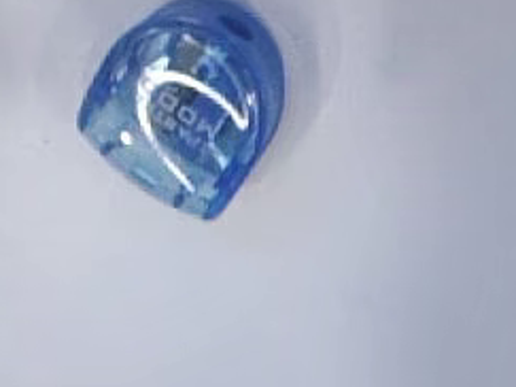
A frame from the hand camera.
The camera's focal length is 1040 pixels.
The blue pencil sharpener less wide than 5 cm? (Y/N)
Y.
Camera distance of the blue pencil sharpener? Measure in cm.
20.4
